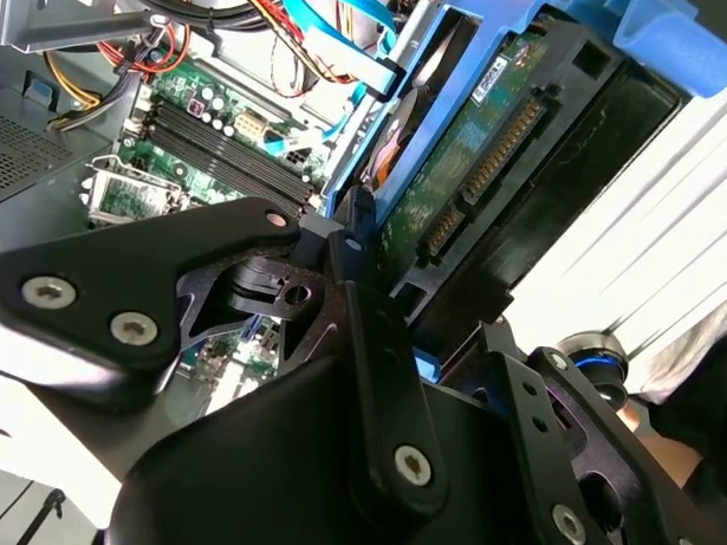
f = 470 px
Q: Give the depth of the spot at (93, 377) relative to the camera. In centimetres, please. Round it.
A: Maybe 6 centimetres.
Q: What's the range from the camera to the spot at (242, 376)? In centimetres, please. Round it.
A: 47 centimetres, roughly.
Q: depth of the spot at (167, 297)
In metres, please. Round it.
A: 0.07 metres, roughly.
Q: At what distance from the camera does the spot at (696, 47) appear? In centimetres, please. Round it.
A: 8 centimetres.
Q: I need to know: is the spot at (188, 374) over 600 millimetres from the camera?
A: No.
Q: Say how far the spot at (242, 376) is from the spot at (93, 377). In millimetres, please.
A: The distance is about 423 millimetres.
